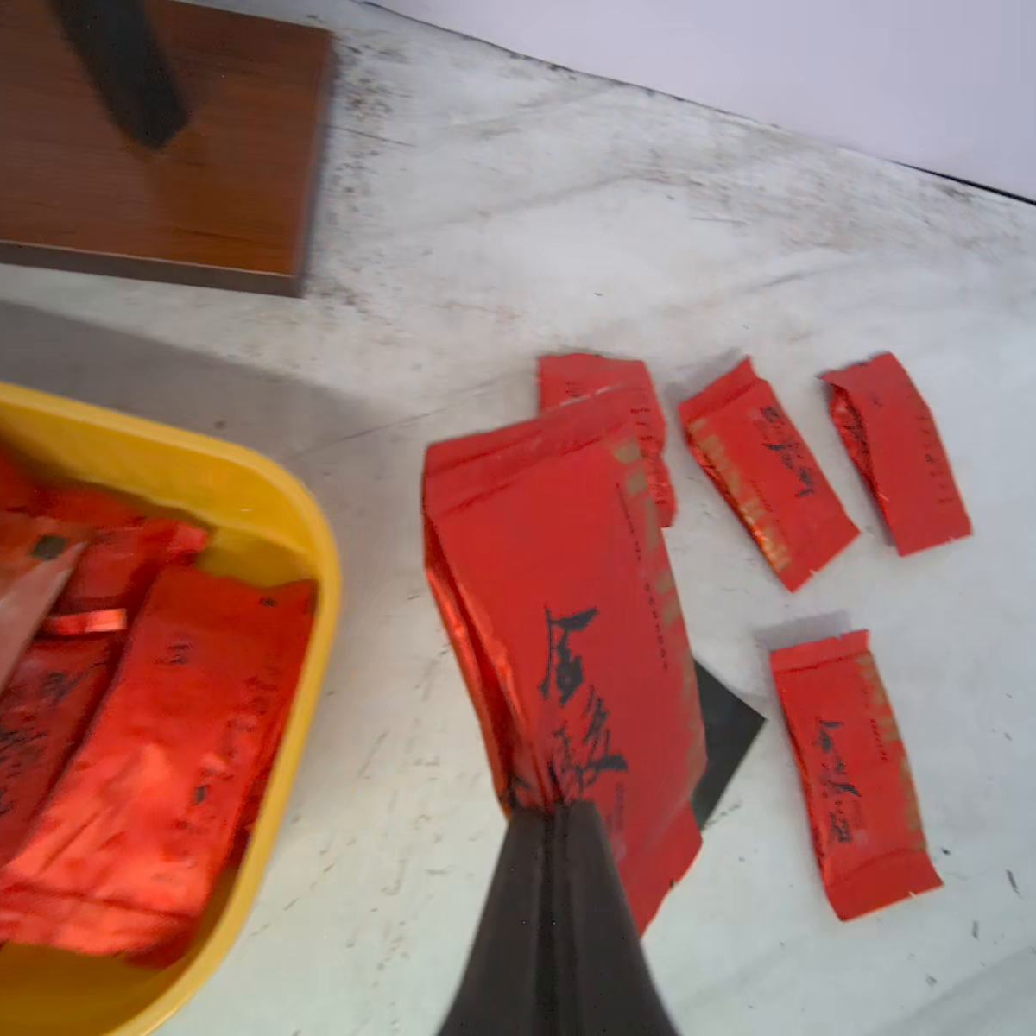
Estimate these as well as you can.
**Rotate this image 180 degrees: would the red foil pouch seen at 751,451 then appear lower than the red packet seen at 837,714?**
yes

**If a gradient fades the image to black at its top edge, which of the red foil pouch or the red packet seen at 837,714 would be dimmed more?**
the red foil pouch

